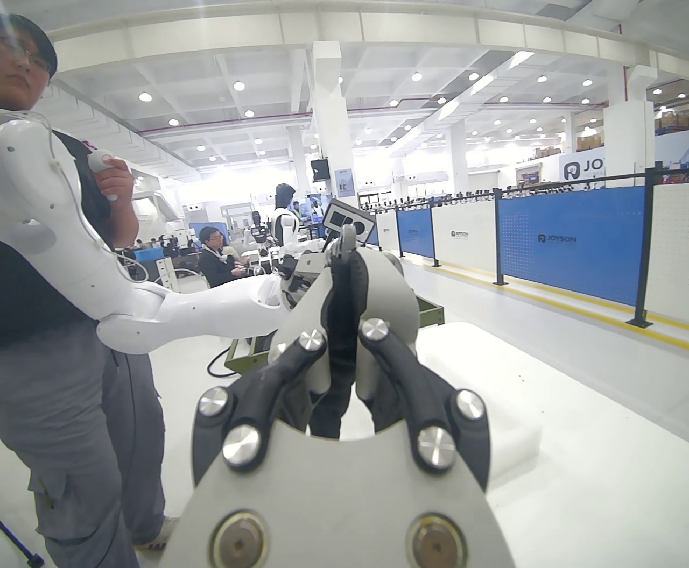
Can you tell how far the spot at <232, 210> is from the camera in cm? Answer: 759 cm
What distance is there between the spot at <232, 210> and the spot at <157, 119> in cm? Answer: 382 cm
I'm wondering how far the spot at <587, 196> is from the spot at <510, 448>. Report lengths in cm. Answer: 268 cm
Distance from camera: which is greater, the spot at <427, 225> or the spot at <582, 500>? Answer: The spot at <427, 225>
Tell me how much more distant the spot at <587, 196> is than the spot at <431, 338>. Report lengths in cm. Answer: 136 cm
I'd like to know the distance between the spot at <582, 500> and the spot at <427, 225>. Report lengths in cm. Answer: 422 cm
